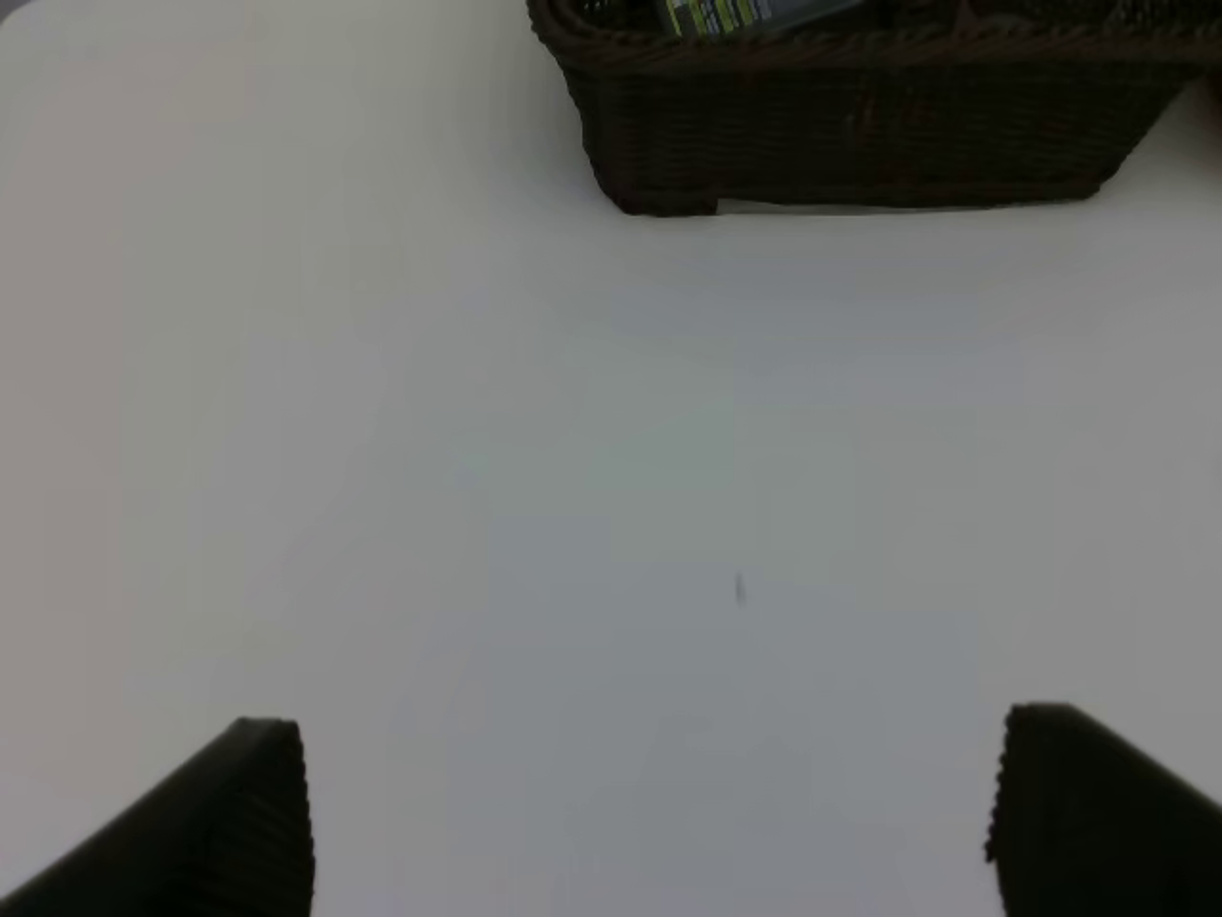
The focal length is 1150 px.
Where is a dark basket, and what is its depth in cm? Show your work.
Location: (860, 125)
Opposite edges: (577, 108), (1165, 108)
Size in pixels = 1165 - 577 = 588 px
Actual size ≈ 24.8 cm
Distance from the camera = focal length × actual size / size in pixels = 1150 × 24.8 / 588 = 48.5 cm
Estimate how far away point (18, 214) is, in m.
0.520
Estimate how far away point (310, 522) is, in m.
0.432
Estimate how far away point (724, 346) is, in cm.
48.9
